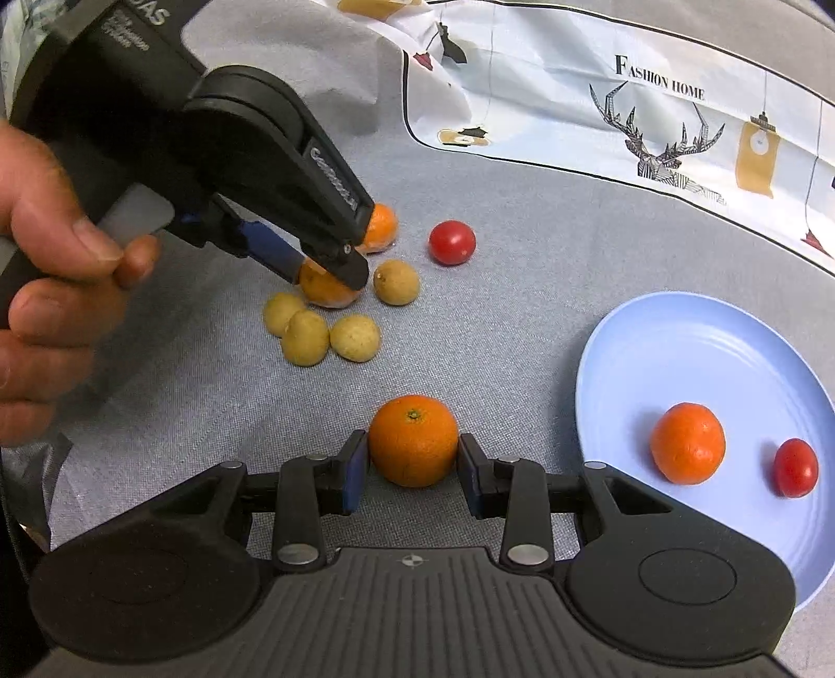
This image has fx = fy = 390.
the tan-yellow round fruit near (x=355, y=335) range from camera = 198 millimeters
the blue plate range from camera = 199 millimeters
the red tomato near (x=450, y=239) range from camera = 247 millimeters
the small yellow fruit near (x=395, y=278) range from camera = 224 millimeters
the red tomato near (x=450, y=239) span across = 31 millimeters
